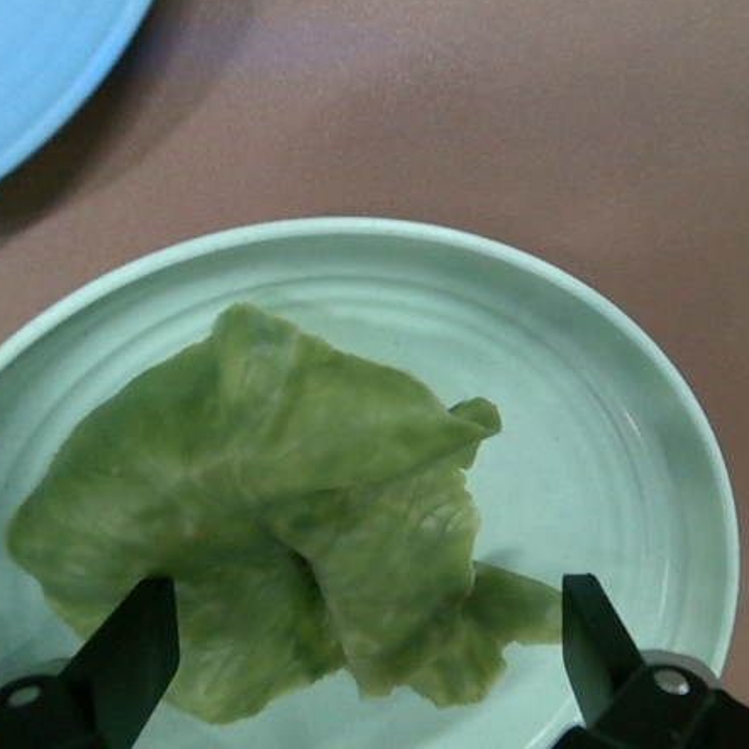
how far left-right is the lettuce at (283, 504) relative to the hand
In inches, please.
The arm's lateral step to align the jaws with the lettuce at (283, 504) is 0.7 in left.
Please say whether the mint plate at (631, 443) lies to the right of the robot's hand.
Yes.
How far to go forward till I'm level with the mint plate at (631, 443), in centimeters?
Looking down the gripper's axis, the fingertips are behind the mint plate at (631, 443) by 0.7 cm.
